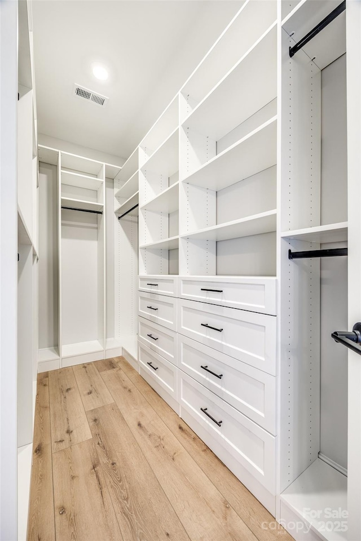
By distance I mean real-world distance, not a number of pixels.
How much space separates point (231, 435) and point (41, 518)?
3.09 feet

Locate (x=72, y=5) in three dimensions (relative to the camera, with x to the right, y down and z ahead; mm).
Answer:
(-663, -1628, 1421)

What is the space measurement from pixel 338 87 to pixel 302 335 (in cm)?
120

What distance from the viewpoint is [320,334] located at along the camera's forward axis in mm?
1198

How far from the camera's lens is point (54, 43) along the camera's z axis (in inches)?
65.5

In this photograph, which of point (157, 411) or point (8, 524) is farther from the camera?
point (157, 411)

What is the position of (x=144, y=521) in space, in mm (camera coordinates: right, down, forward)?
(-159, 1097, 1011)

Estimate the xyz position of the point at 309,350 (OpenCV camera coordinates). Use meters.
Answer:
(0.64, 0.40, 1.14)

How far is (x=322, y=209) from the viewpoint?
118cm

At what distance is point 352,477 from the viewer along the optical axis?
0.68 m

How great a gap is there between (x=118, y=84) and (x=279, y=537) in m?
3.08

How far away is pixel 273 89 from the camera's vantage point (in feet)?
4.35

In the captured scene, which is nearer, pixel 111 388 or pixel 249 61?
pixel 249 61

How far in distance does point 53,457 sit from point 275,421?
130 cm

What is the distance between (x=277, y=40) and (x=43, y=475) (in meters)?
2.41

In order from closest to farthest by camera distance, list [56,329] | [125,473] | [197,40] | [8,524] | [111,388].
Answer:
[8,524]
[125,473]
[197,40]
[111,388]
[56,329]

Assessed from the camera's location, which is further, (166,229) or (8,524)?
(166,229)

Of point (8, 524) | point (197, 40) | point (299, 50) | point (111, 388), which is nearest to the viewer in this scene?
point (8, 524)

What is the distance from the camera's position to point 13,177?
59 centimetres

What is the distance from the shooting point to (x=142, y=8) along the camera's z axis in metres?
1.43

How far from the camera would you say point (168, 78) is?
1966 mm

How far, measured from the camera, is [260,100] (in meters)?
1.41

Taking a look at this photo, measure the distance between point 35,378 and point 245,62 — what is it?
2822mm
